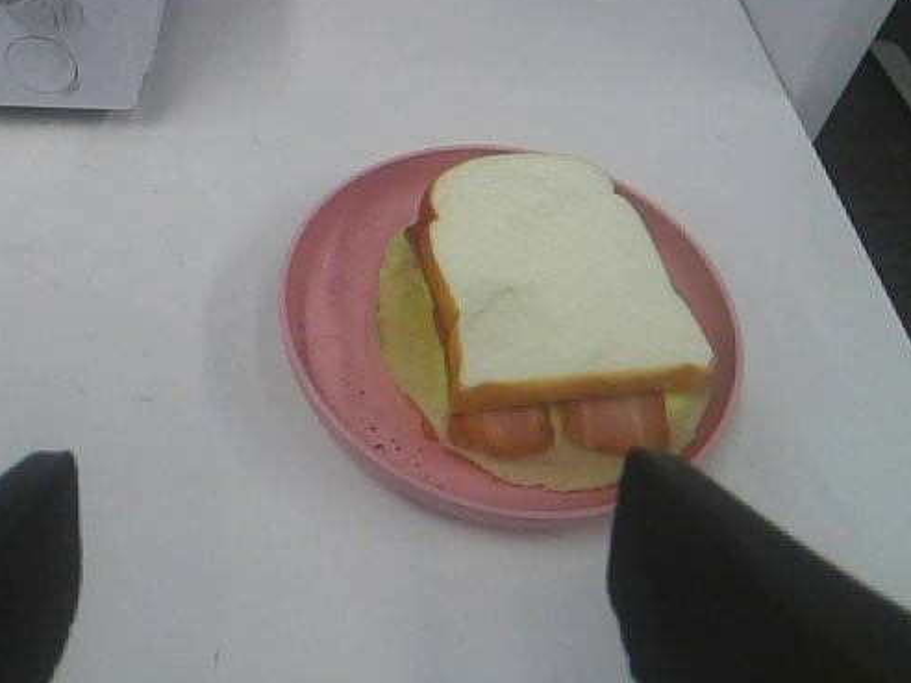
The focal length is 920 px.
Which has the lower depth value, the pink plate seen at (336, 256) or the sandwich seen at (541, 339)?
The sandwich is in front.
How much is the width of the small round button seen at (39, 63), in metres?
0.035 metres
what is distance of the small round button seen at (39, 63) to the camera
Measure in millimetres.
I'd say 488 millimetres.
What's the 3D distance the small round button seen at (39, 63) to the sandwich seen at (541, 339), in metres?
0.298 metres or so.
